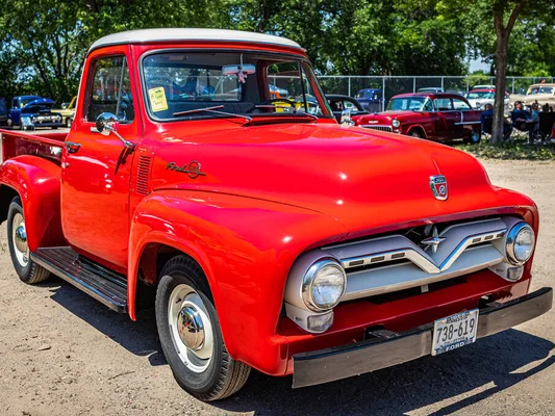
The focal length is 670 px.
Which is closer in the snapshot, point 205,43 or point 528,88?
point 205,43

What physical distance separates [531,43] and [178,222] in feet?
193

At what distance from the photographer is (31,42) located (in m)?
31.8

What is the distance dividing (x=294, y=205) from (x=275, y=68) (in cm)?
214

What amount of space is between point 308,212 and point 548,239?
17.1ft

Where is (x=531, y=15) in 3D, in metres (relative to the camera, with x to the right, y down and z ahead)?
(7.26, -5.52, 19.25)

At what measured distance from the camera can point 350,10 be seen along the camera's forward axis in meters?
38.8

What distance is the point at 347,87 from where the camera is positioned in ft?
108

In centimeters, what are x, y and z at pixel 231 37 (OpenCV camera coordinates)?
(-33, -123, 483)

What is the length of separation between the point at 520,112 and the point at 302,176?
18394 mm

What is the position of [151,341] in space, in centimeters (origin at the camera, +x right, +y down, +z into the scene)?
(-89, 94, 468)

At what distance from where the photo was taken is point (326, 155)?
3.51 metres

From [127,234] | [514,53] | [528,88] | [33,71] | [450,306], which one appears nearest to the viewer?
[450,306]

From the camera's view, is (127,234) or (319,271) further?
(127,234)

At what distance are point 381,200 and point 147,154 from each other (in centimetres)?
162

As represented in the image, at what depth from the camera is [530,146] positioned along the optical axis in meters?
19.2

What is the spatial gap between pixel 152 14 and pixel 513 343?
24.2m

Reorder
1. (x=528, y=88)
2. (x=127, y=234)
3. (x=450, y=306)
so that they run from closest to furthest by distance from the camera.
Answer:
(x=450, y=306) < (x=127, y=234) < (x=528, y=88)

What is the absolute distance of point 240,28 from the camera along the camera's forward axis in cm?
3803

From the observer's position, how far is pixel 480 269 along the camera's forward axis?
151 inches

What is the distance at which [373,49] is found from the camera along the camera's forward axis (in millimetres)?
40872

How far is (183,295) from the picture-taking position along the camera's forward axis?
3768mm

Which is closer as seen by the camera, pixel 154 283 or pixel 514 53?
pixel 154 283
